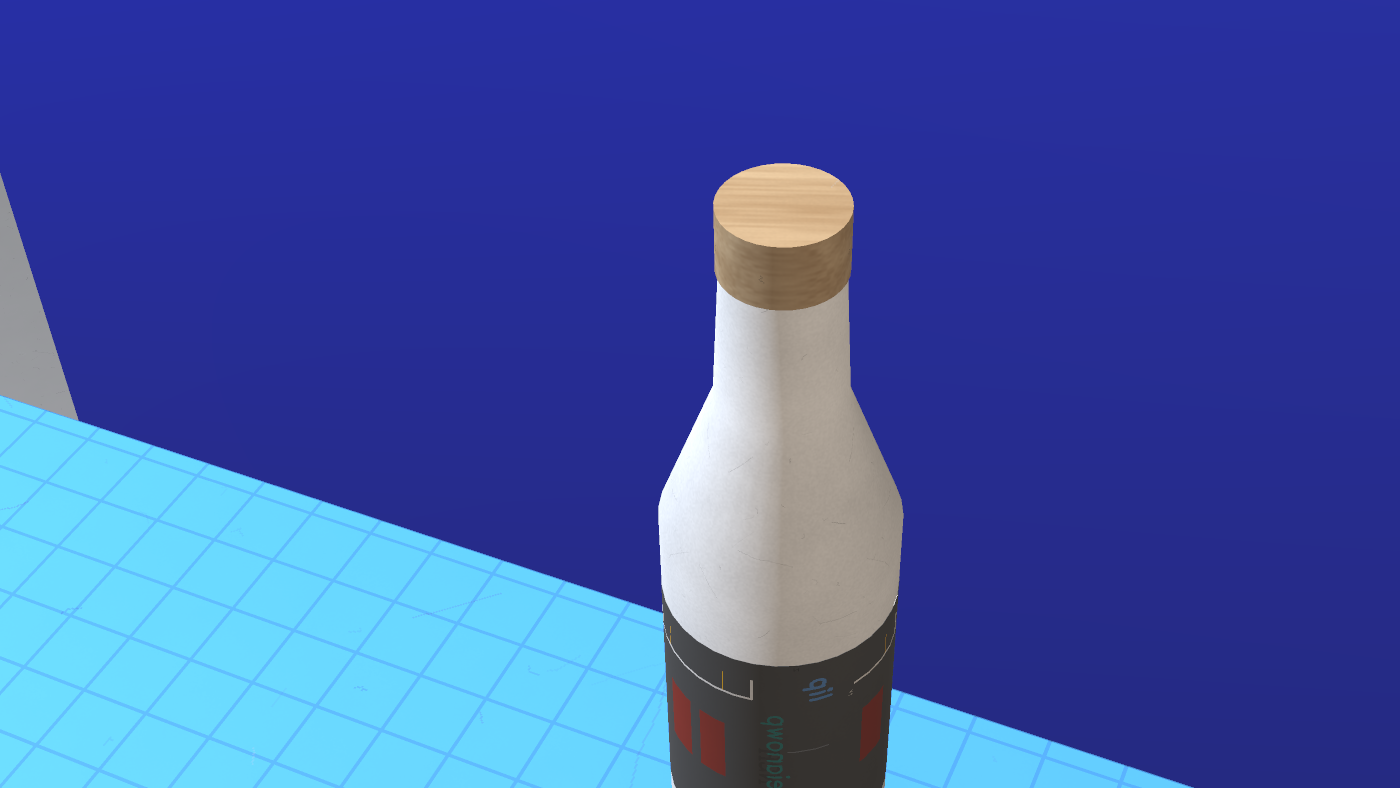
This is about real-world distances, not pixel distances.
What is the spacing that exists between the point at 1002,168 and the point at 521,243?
28.9cm

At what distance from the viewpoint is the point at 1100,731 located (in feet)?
3.675

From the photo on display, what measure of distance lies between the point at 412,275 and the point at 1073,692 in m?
0.443

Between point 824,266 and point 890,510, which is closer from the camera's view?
point 824,266

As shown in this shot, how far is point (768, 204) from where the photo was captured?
1.376 feet

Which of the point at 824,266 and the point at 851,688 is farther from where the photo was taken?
the point at 851,688

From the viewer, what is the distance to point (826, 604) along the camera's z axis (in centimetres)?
46.2

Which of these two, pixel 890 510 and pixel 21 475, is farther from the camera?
pixel 21 475

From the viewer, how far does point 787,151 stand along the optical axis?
95.0 centimetres

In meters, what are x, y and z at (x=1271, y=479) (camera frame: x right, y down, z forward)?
(0.277, 0.041, 0.952)

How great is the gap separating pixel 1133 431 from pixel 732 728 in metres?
0.521

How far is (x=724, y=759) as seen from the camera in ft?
1.658

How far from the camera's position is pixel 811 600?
0.460 m

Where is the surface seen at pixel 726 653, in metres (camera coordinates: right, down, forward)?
(0.006, 0.063, 0.477)

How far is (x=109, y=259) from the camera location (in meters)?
1.234

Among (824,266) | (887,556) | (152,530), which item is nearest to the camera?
(824,266)

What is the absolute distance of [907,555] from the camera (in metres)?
1.095

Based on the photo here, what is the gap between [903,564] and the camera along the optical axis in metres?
1.101

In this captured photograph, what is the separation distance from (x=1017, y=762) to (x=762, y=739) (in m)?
0.130

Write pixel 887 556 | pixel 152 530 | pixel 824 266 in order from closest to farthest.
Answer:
pixel 824 266 → pixel 887 556 → pixel 152 530

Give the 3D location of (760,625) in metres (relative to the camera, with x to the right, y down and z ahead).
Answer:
(0.014, 0.055, 0.466)

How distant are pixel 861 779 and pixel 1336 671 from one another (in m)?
0.573

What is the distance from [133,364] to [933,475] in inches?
22.04
